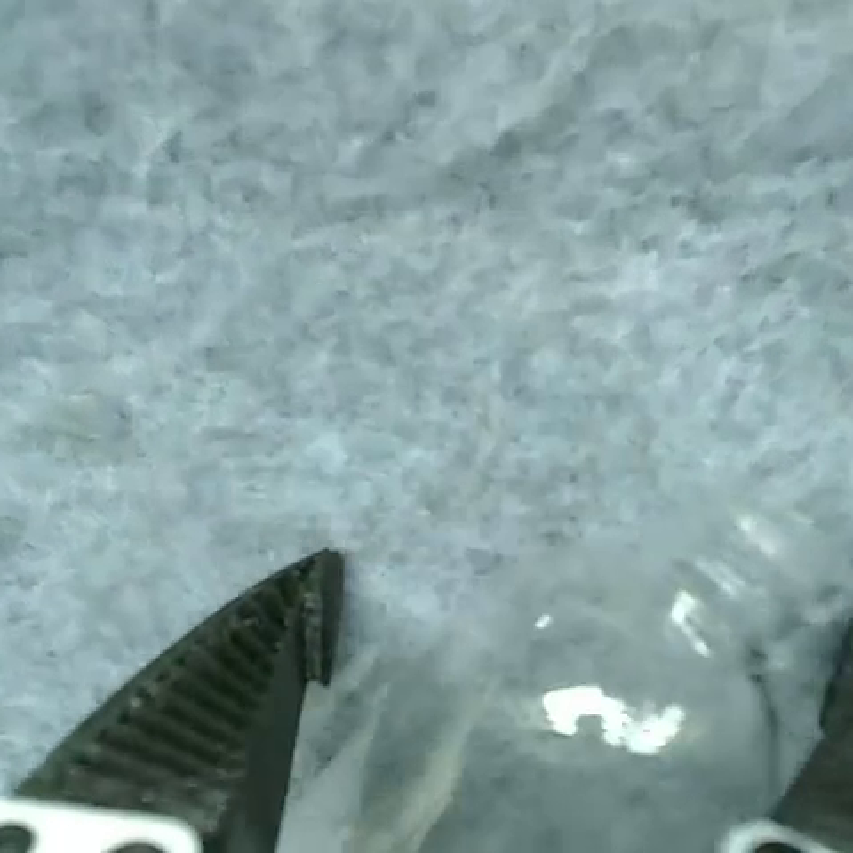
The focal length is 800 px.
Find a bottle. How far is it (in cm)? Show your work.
Position in the image: (601, 729)
Edges: (390, 681), (821, 681)
Size in the image = 821 - 390 = 431 px
Actual size ≈ 5.8 cm
Depth = focal length · actual size / size in the image = 800 · 5.8 / 431 = 10.8 cm
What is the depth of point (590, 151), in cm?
9.3
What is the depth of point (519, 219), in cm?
9.6
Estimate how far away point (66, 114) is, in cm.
10.2
